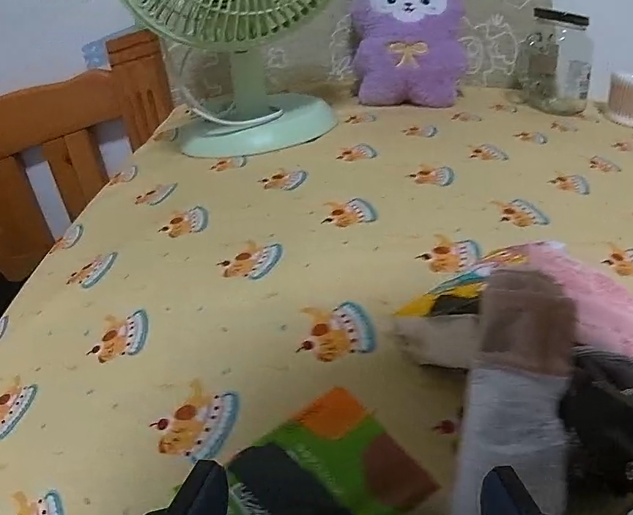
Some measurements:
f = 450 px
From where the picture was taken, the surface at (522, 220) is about 27.9 centimetres away.
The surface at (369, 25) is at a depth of 50.0 centimetres.
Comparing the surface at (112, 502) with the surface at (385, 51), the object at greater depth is the surface at (385, 51).
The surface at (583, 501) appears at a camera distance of 12.0 centimetres.
